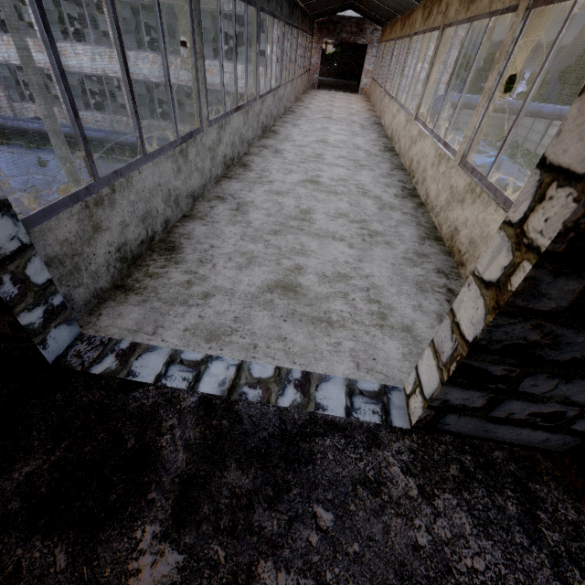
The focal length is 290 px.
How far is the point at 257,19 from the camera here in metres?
5.58

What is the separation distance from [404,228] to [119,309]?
3.56 m

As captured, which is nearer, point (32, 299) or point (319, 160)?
point (32, 299)

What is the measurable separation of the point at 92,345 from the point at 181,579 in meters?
1.56

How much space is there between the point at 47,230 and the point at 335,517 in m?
2.41

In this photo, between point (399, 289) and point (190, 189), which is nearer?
point (399, 289)

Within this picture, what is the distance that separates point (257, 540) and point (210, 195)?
4.08 meters

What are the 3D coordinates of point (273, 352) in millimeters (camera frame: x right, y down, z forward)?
(-143, 457, 2234)

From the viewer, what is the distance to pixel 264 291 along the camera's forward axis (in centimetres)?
277

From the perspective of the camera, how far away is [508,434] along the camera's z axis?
175 cm

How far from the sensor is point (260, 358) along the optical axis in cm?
218

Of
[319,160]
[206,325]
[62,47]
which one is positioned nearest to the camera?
[206,325]

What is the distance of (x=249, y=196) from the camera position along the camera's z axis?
14.6ft

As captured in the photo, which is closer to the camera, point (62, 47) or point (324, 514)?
point (324, 514)

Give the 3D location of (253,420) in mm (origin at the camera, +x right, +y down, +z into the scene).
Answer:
(-240, 789, 1810)

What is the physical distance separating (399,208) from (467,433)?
3587 millimetres

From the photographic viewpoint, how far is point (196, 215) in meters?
3.81

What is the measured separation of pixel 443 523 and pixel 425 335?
136 centimetres

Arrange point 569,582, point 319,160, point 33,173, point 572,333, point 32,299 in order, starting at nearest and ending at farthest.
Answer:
1. point 572,333
2. point 569,582
3. point 32,299
4. point 319,160
5. point 33,173

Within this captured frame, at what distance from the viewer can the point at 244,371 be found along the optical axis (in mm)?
2068

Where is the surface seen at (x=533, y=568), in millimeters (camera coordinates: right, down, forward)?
(1143, 1307, 1388)

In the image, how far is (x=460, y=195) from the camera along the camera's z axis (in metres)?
3.64

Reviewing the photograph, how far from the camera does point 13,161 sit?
16766 millimetres
